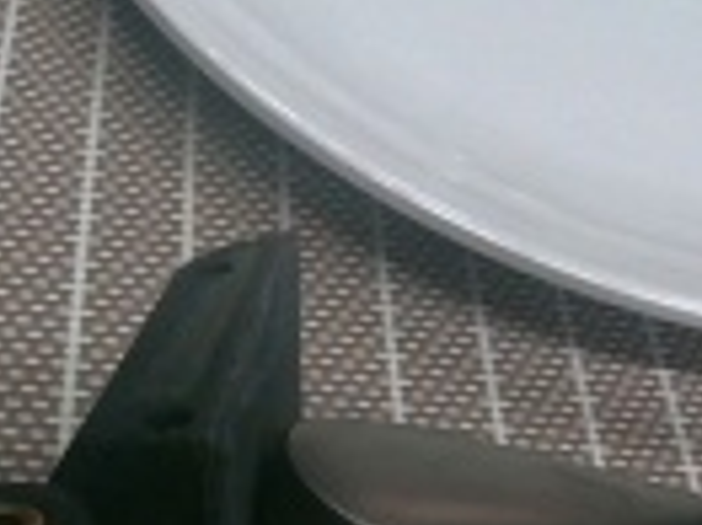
From this vantage point, how far off is point (677, 404) in millimeters? 153 millimetres
From this vantage point, how far off is point (120, 88) in millimeters? 166 millimetres
From this vantage point, how far off is point (217, 190) in millimeters? 158 millimetres
From this vantage point, how far off is point (302, 233) in millimeters? 157 millimetres
From this vantage point, how far off is point (190, 388) in millimeters? 80 millimetres
